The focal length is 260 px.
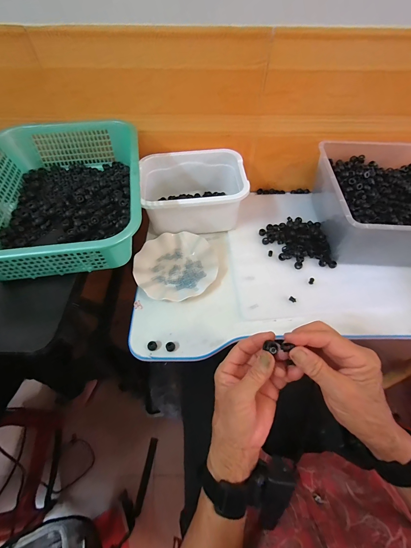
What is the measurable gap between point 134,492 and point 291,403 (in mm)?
732

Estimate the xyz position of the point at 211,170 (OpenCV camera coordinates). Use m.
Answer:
(0.016, -0.271, 0.667)

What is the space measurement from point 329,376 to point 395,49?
0.717 metres

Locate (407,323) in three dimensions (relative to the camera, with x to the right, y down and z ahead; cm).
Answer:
(41.3, 10.2, 52.1)

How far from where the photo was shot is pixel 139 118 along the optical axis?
62.2 centimetres

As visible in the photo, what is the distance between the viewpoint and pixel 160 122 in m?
0.630

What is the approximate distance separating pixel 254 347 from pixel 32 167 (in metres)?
0.643

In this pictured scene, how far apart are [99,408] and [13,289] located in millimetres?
695

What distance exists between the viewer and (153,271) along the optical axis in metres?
0.572

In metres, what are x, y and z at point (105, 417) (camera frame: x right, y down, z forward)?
(-0.372, 0.530, 0.945)

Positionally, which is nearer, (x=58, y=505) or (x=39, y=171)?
(x=39, y=171)

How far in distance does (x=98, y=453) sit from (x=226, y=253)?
33.92 inches

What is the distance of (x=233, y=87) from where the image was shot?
542 mm

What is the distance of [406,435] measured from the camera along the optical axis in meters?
0.266

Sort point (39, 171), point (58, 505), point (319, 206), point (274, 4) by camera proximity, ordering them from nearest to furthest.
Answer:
point (274, 4) < point (39, 171) < point (319, 206) < point (58, 505)

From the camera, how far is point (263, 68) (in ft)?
1.659

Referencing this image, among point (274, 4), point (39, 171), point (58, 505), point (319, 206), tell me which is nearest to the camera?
point (274, 4)

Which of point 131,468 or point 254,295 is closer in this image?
point 254,295

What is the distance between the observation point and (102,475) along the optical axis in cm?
89.1

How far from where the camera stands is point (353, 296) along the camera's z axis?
54.5 centimetres

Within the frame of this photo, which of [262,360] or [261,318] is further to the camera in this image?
[261,318]

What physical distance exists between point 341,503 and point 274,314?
287 millimetres

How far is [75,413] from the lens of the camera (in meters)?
0.921
